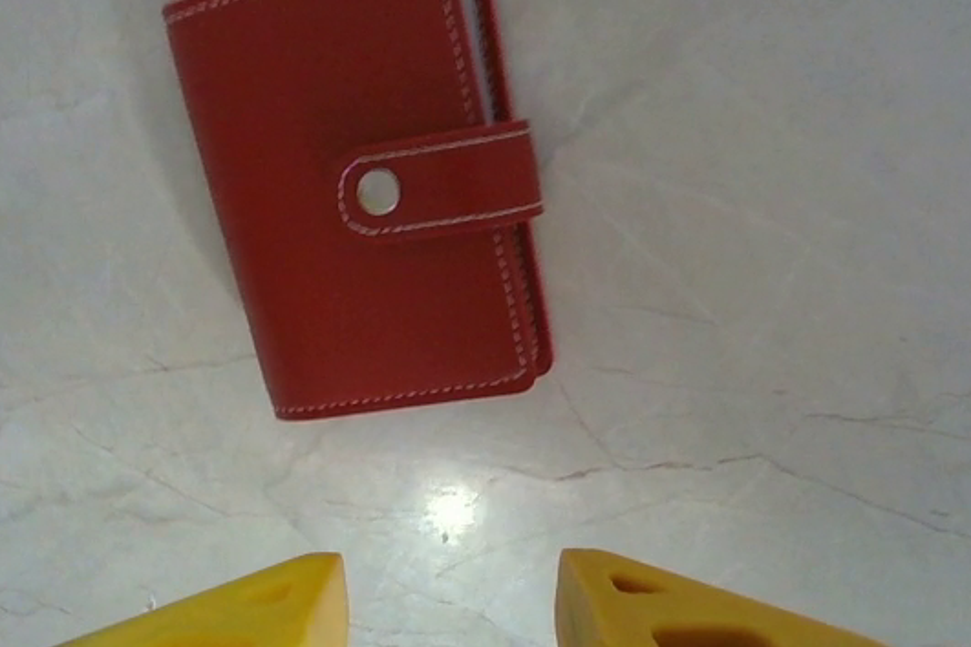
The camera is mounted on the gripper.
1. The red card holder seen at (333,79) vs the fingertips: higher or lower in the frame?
higher
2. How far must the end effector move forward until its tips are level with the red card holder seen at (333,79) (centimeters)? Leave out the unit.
9.8
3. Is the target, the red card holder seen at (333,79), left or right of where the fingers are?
left
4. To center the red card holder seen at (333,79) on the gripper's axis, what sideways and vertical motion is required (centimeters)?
left 2.5 and up 5.0
